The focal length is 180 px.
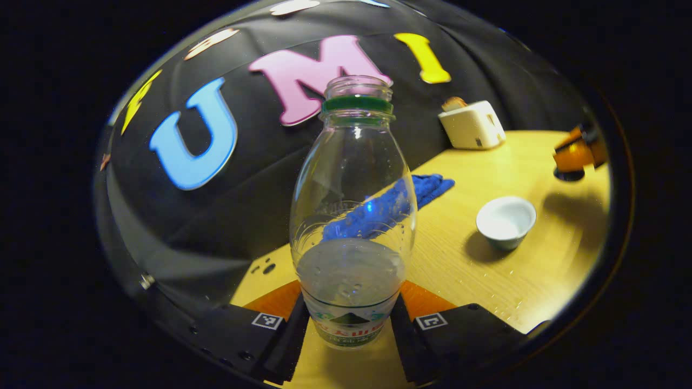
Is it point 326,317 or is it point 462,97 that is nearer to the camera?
point 326,317

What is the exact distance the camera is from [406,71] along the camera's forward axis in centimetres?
38.2

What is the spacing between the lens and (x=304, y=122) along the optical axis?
1.251 feet

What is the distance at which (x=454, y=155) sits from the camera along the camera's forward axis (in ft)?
1.54

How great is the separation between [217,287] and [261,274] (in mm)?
252

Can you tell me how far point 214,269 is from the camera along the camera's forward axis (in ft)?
1.36

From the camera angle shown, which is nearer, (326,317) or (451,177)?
(326,317)

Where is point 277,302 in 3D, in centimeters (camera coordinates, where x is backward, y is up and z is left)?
(-8.5, -7.8, 4.4)

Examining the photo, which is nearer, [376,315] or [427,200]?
[376,315]

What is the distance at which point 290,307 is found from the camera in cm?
8.1

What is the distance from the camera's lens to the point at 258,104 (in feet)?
1.11

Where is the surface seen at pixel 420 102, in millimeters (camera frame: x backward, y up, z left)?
(-432, 337, -237)

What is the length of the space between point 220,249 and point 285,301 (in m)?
0.53

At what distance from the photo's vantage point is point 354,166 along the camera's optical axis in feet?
0.23

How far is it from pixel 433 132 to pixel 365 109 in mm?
537

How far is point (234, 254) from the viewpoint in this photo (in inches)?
17.87

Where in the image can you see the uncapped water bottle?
[353, 215]

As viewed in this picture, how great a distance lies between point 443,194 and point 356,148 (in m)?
0.34
